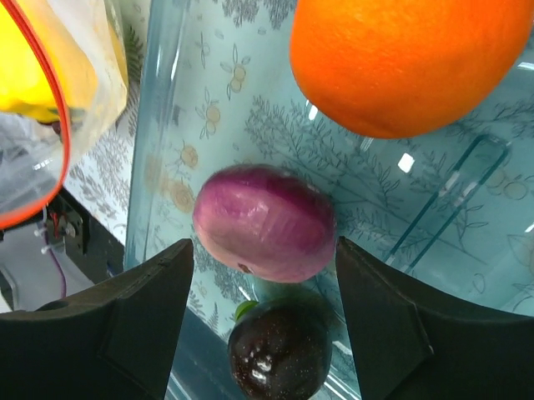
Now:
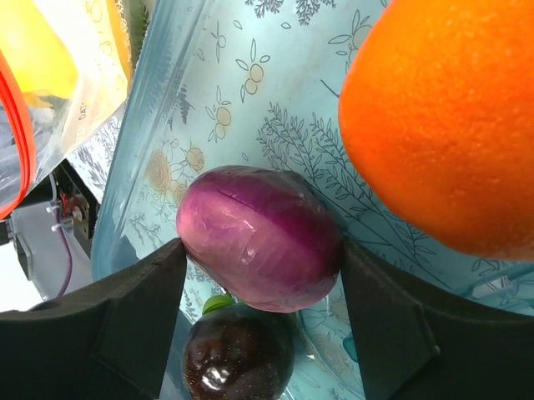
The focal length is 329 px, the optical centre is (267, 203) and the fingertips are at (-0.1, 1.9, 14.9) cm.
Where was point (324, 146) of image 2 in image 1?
[303, 127]
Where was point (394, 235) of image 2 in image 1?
[369, 192]
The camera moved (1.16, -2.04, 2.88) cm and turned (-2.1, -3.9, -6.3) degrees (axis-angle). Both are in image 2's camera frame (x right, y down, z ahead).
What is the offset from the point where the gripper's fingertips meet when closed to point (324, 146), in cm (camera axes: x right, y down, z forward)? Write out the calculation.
In image 1: (303, 127)
Lens distortion: small
With the camera's turn undone = (303, 127) rotated by (2.1, 3.9, 6.3) degrees = (335, 119)
Disparity in y = 119 - 146 = -27 px
Pixels from centre = 119 - 203 = -84 px
Depth = (focal length * move down - pixels from centre * move ahead) / disparity = (329 * (-2.04) - (-84) * 2.88) / (-27) = (-671.16 - (-241.92)) / (-27) = -429.24 / (-27) = 15.9 cm
Right of the camera = (x - centre x) * depth / focal length = (324 - 267) * 15.9 / 329 = 2.8 cm
Down from the camera = (y - centre y) * depth / focal length = (146 - 203) * 15.9 / 329 = -2.8 cm
From the fingertips = (right, down, depth) - fingertips = (2.8, -2.8, 15.9) - (-0.1, 1.9, 14.9) = (2.9, -4.7, 1.0) cm
Would closing now pinch that exact spot? no
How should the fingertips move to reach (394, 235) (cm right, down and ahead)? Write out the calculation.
In image 1: (369, 192)
Lens distortion: small
With the camera's turn undone = (369, 192) rotated by (2.1, 3.9, 6.3) degrees = (396, 192)
Disparity in y = 192 - 235 = -43 px
Pixels from centre = 192 - 203 = -11 px
Depth = (focal length * move down - pixels from centre * move ahead) / disparity = (329 * (-2.04) - (-11) * 2.88) / (-43) = (-671.16 - (-31.68)) / (-43) = -639.48 / (-43) = 14.9 cm
Right of the camera = (x - centre x) * depth / focal length = (394 - 267) * 14.9 / 329 = 5.8 cm
Down from the camera = (y - centre y) * depth / focal length = (235 - 203) * 14.9 / 329 = 1.4 cm
From the fingertips = (right, down, depth) - fingertips = (5.8, 1.4, 14.9) - (-0.1, 1.9, 14.9) = (5.9, -0.5, 0.0) cm
Would closing now pinch that exact spot? no
